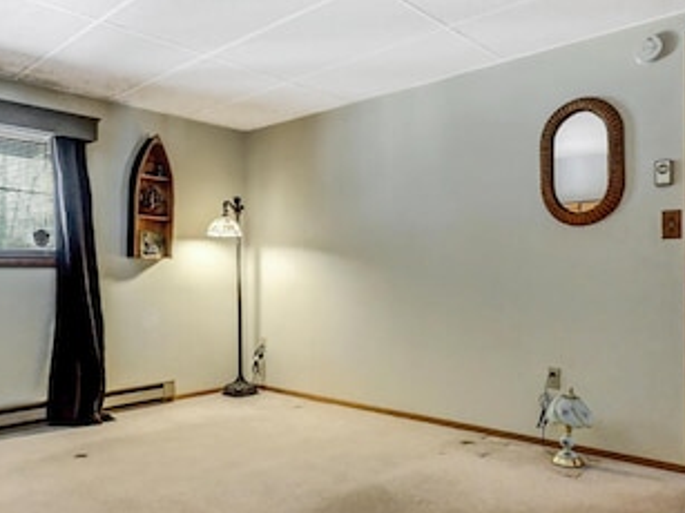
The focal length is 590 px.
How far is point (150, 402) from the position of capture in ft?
15.7

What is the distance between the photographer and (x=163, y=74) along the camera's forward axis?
13.2ft

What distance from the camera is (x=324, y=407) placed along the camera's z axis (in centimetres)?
467

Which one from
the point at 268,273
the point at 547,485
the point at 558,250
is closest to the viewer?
the point at 547,485

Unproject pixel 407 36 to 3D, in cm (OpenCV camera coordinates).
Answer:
(38, -125, 341)

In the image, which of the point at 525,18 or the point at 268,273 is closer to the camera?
the point at 525,18

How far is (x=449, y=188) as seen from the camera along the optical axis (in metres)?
4.08

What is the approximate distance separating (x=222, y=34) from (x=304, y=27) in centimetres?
48

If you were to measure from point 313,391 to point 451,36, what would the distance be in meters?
2.98

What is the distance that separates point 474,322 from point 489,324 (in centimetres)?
12

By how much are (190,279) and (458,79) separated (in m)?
2.75

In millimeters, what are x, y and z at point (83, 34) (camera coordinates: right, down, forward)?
(-1438, -1234, 3377)

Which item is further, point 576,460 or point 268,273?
point 268,273

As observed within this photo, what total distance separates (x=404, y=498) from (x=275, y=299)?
2.80m

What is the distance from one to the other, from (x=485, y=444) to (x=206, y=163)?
10.9 feet

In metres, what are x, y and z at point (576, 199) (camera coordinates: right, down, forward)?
(1.40, -0.33, 3.47)

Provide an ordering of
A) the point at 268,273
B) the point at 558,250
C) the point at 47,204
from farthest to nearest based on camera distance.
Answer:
the point at 268,273 → the point at 47,204 → the point at 558,250

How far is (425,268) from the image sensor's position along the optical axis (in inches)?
166

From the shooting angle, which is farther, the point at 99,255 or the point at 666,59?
the point at 99,255

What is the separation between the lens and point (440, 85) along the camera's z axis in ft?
13.6

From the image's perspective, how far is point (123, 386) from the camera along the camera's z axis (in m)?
4.63

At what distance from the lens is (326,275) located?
16.0 ft

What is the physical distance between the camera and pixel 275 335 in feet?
17.3
